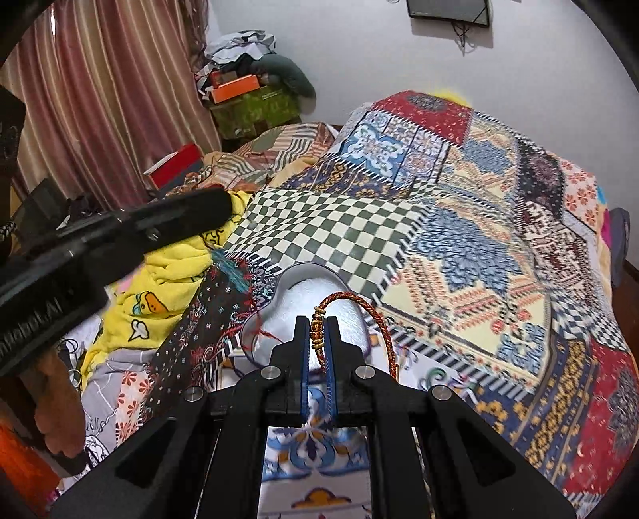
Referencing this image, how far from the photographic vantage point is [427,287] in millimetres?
196

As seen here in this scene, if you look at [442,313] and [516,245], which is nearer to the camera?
[442,313]

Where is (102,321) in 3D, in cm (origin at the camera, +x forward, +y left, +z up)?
(39.7, 47.1, -12.9)

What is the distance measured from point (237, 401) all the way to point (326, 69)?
1.645m

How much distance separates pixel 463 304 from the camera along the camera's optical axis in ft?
0.577

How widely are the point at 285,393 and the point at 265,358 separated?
0.116 metres

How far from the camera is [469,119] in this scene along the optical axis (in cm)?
45.0

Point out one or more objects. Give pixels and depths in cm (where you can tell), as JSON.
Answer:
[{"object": "red-and-gold braided bracelet", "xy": [374, 315]}, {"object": "purple heart-shaped tin", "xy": [320, 288], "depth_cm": 21.4}, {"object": "red box", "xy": [176, 164], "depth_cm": 95.2}, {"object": "patchwork bedspread", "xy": [459, 240], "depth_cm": 21.6}, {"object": "curtain", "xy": [100, 100]}]

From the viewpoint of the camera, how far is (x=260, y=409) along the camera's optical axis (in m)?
0.061

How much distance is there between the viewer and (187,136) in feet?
4.598

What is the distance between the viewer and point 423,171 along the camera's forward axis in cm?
44.2

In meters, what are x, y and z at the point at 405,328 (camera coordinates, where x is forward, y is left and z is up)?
(0.191, -0.079, -0.054)

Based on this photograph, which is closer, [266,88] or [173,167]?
[173,167]

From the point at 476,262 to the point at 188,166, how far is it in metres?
1.185

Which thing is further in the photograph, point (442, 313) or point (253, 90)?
point (253, 90)

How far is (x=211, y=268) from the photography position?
0.326 metres

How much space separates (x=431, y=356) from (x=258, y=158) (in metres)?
0.934

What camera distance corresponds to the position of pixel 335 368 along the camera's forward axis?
7.9 centimetres
